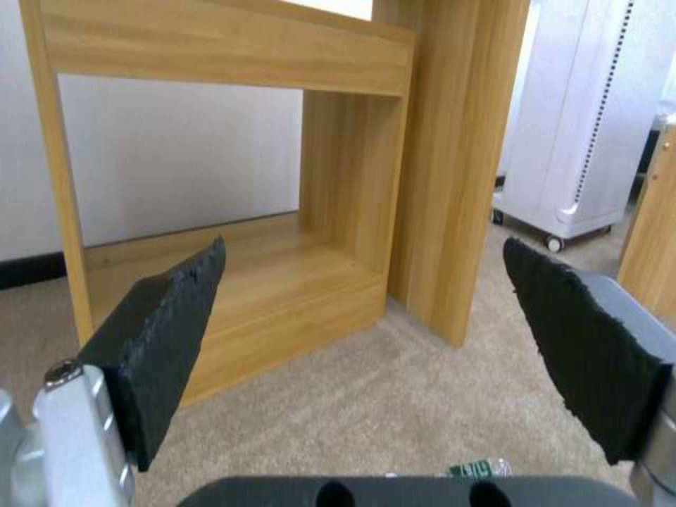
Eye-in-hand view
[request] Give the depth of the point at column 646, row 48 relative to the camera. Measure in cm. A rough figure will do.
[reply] Roughly 111 cm.
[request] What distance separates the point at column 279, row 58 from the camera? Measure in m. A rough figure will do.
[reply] I'd estimate 0.51 m.
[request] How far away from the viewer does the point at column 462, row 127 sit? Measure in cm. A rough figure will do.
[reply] I'd estimate 67 cm.
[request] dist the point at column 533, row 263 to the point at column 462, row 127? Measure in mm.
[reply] Just about 614 mm.
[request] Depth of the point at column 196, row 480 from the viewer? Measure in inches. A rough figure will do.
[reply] I'd estimate 19 in.
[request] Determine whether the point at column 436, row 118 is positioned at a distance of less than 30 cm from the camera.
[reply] nope
